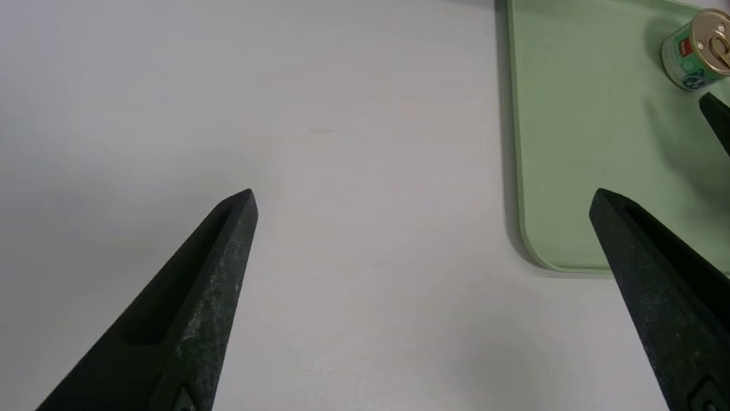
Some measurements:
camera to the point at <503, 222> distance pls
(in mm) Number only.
333
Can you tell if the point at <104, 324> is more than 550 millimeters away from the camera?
no
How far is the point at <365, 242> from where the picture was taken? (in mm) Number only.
307
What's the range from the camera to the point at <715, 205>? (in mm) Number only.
382
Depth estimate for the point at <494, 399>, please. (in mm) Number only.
301
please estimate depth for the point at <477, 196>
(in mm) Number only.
333
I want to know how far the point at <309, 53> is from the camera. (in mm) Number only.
330
